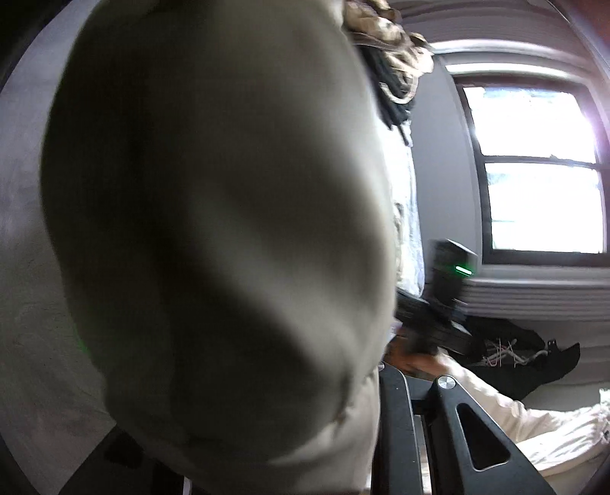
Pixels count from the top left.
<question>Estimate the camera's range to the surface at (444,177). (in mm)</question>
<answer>Somewhere near 1268mm.</answer>
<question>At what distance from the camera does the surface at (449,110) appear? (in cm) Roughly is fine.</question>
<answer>It's 114cm away.</answer>
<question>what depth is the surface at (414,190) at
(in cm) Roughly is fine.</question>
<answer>Somewhere near 90cm.</answer>
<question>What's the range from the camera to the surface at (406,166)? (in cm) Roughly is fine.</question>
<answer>Maybe 83cm.</answer>
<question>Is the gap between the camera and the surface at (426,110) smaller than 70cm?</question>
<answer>No</answer>
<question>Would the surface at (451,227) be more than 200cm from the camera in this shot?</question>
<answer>No</answer>
